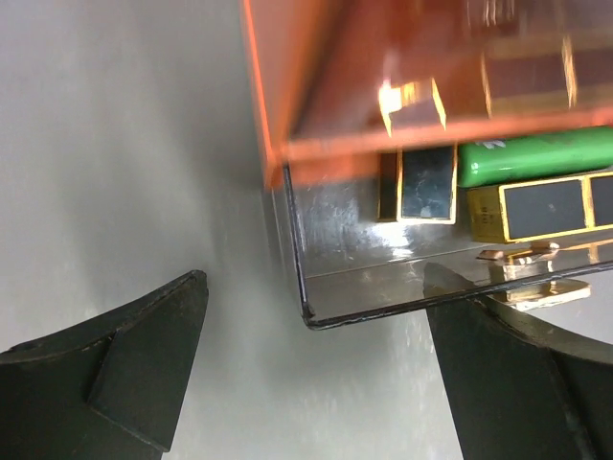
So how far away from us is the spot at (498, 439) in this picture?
About 8.7 cm.
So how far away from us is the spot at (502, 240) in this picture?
About 13.7 cm.
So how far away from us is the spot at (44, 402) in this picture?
About 6.3 cm.
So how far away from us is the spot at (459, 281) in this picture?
About 11.7 cm.
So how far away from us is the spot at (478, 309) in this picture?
About 9.9 cm.
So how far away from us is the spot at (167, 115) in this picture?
About 15.1 cm.
